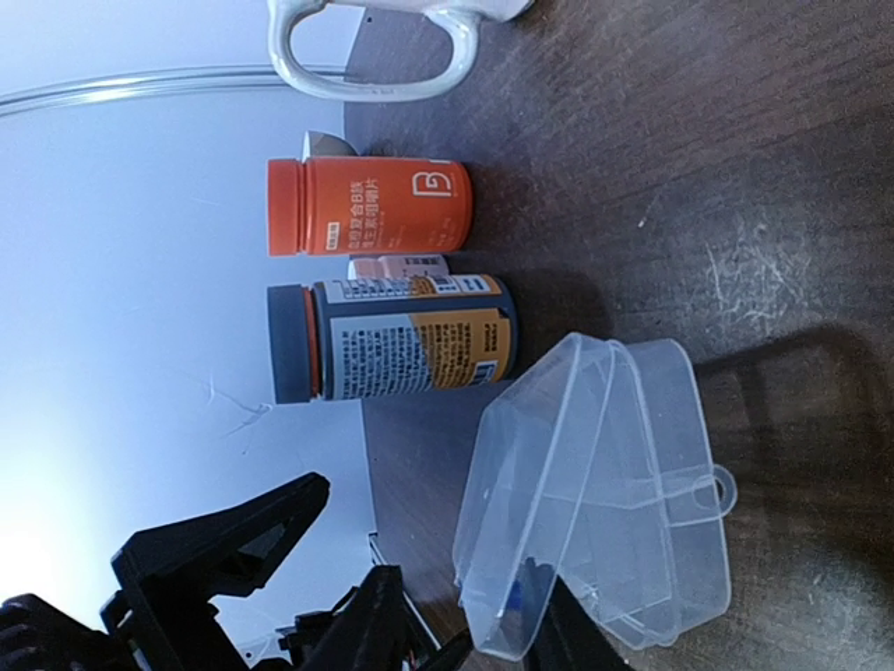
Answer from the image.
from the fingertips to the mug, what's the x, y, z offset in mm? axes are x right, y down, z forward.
(2, -185, 75)
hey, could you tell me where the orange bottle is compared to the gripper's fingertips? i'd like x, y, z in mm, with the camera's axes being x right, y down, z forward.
(-61, -116, 125)
